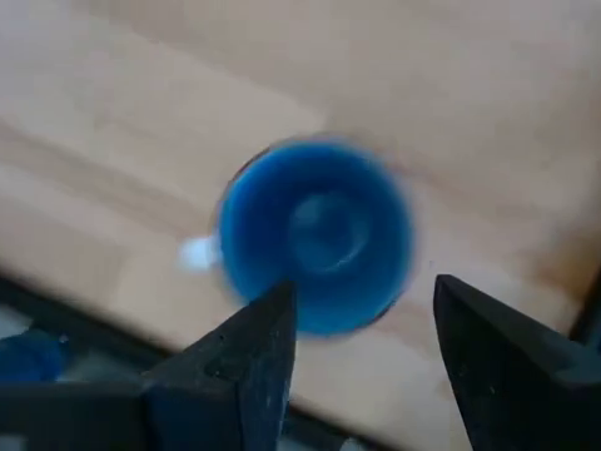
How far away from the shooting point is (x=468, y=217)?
10.34 inches

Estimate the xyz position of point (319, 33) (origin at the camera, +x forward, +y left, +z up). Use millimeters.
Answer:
(272, -13, 130)

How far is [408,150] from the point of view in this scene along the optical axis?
0.875ft

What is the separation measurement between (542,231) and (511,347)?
0.743 feet

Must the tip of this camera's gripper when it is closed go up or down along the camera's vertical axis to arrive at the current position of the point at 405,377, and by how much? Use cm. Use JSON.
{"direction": "down", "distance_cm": 8.7}

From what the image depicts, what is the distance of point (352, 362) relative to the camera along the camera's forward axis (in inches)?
11.00

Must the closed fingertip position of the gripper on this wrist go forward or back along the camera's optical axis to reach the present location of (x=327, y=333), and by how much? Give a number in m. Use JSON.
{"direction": "forward", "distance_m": 0.065}

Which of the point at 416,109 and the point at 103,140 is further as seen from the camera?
the point at 103,140

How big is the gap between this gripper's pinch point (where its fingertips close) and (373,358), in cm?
18.7

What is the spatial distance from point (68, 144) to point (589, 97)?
0.36 meters

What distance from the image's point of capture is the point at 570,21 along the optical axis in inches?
9.74

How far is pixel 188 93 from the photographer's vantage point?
288 millimetres

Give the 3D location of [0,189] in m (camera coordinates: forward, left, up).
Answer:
(0.314, 0.221, 0.026)

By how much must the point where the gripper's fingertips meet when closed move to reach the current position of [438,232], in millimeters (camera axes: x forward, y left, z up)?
(158, -75, 13)

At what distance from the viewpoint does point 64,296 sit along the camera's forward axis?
1.019ft

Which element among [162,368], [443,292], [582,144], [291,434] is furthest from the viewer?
[291,434]

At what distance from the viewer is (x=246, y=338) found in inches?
2.76

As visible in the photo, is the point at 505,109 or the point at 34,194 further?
the point at 34,194

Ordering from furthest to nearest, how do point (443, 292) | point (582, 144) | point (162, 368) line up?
1. point (582, 144)
2. point (443, 292)
3. point (162, 368)

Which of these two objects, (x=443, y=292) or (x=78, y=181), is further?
(x=78, y=181)

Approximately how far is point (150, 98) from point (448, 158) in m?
0.21

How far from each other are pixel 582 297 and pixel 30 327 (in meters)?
0.39

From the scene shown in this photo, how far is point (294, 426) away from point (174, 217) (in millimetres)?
169

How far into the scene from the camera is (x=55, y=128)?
30.4cm

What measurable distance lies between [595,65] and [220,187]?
26.0 centimetres

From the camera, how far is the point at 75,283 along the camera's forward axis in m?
0.31

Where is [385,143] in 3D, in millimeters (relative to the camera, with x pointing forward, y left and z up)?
(269, -57, 55)
